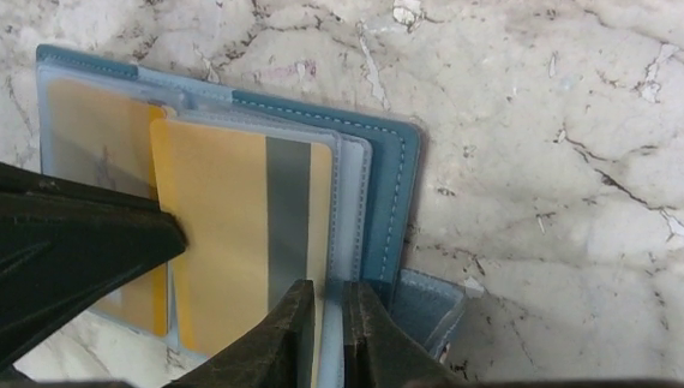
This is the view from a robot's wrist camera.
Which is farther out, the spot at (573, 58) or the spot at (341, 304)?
The spot at (341, 304).
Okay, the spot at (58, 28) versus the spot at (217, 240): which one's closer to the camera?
The spot at (217, 240).
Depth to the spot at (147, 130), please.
Approximately 16.9 cm.
